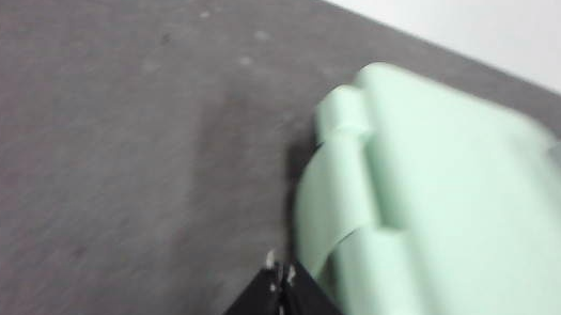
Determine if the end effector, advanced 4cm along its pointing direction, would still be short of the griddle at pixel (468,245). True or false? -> True
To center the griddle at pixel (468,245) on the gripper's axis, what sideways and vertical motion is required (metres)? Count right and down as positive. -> [+0.084, +0.044]
